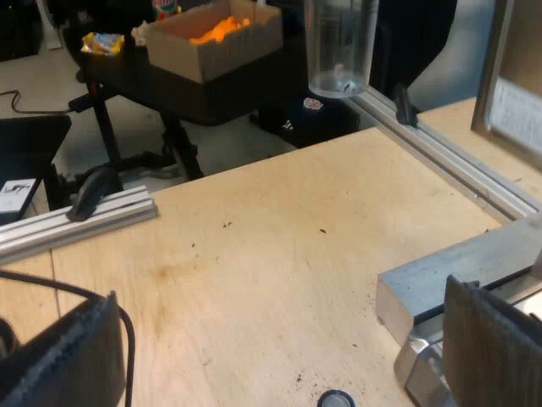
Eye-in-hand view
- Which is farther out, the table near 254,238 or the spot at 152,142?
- the spot at 152,142
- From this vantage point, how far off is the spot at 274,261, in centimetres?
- 52.6 centimetres
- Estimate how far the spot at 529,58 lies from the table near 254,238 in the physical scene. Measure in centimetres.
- 36.9 centimetres
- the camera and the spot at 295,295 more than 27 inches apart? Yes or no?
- no
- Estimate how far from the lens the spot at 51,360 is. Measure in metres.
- 0.076 metres
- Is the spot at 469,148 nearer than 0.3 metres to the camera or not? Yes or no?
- no
